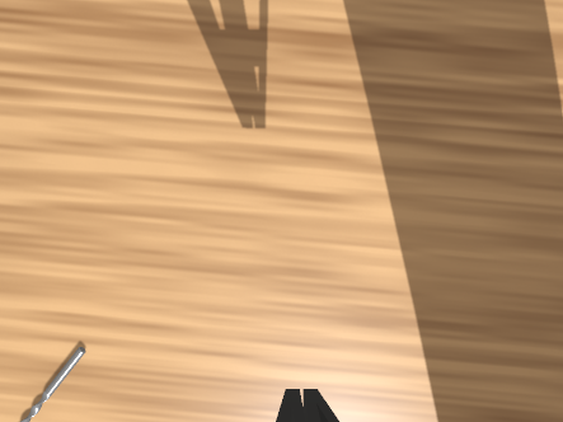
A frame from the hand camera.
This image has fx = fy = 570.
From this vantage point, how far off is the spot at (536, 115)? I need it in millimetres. about 207mm
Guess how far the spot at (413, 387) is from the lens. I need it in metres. about 0.222m
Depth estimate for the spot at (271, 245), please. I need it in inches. about 8.3in
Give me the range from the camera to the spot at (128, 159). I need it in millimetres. about 205mm
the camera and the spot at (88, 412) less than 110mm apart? no
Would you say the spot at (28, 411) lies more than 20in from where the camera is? no
